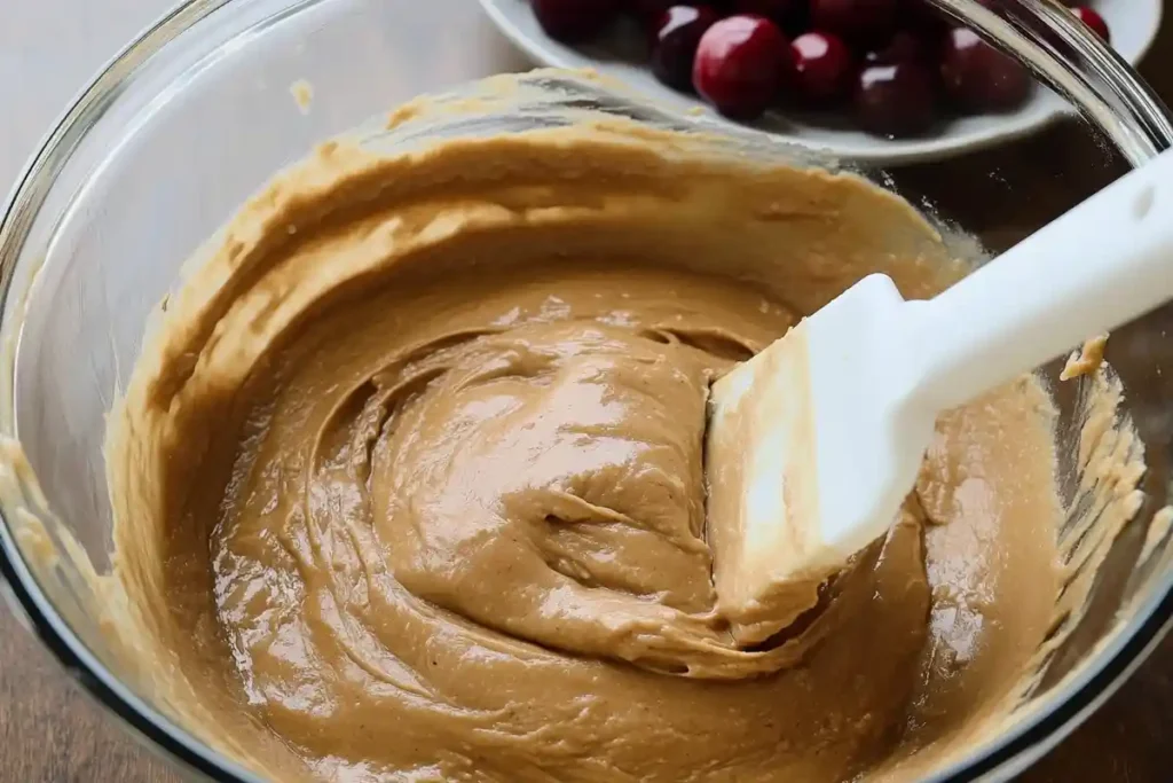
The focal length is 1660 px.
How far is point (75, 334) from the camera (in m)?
0.31
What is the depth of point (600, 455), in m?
0.33
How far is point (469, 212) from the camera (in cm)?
36.0
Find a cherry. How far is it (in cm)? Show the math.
Location: (741, 64)
Opposite edges: (722, 112), (763, 16)
Span in pixels = sqrt((763 - 722)^2 + (112 - 16)^2) = 104 px
Real span ≈ 2.2 cm
Depth = focal length * real span / span in pixels = 1660 * 2.2 / 104 = 35.1 cm
